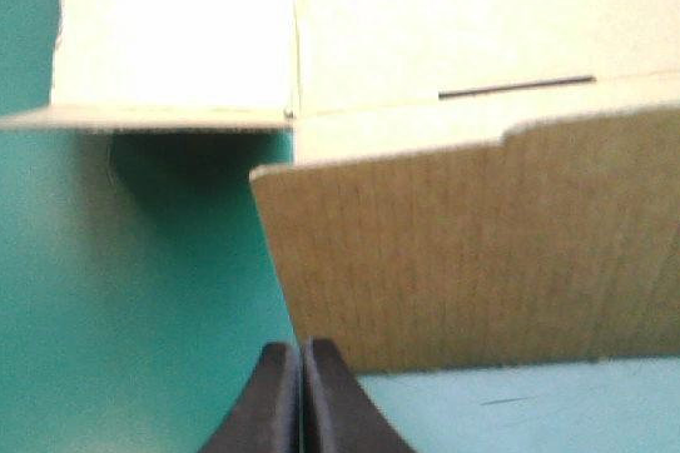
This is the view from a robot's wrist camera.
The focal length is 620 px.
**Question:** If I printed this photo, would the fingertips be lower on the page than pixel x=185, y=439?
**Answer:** no

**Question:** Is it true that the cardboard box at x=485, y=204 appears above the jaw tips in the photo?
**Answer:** yes

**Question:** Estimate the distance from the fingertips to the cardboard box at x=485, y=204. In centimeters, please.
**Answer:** 7.3 cm

